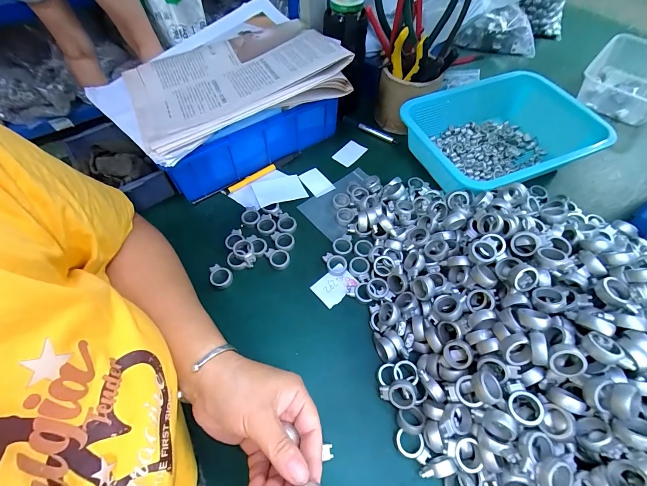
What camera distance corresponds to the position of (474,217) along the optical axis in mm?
356

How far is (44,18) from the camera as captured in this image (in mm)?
1207

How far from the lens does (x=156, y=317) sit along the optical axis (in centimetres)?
25.9

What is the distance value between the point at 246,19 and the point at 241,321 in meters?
0.517

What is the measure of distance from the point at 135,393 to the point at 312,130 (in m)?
0.497

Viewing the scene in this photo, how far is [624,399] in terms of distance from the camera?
229 mm

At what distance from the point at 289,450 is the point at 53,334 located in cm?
16.8

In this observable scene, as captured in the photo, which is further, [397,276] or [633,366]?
[397,276]

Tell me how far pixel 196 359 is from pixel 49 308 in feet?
0.361

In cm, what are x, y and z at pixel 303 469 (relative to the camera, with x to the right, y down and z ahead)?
(-1.5, 16.2, 22.0)

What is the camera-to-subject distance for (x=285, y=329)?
356 millimetres

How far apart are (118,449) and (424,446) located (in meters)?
0.251

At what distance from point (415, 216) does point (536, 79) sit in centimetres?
32.0

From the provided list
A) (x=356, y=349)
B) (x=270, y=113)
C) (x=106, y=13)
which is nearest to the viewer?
(x=356, y=349)

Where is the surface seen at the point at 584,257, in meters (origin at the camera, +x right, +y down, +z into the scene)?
(0.254, 0.014, 0.297)

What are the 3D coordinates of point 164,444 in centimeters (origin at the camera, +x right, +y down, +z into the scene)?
(-11.2, 14.1, 21.4)

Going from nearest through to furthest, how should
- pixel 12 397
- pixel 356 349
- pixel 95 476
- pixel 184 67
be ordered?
pixel 12 397 < pixel 95 476 < pixel 356 349 < pixel 184 67

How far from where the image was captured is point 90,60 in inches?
53.37

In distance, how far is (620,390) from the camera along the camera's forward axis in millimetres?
233

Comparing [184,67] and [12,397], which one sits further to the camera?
[184,67]

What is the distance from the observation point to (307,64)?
404 mm

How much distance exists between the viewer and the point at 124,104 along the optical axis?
43.5 centimetres

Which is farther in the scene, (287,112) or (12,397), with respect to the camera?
(287,112)
